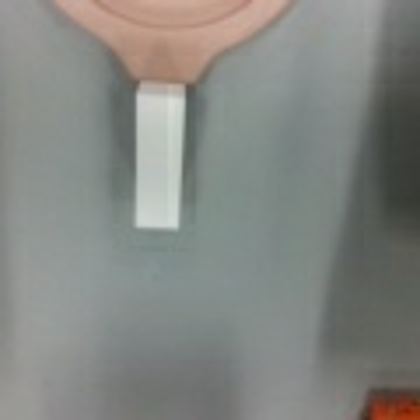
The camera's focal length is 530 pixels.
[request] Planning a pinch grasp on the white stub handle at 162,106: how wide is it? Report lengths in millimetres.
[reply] 17 mm
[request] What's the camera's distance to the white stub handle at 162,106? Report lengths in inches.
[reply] 8.3 in
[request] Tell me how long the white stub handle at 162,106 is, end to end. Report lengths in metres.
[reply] 0.060 m
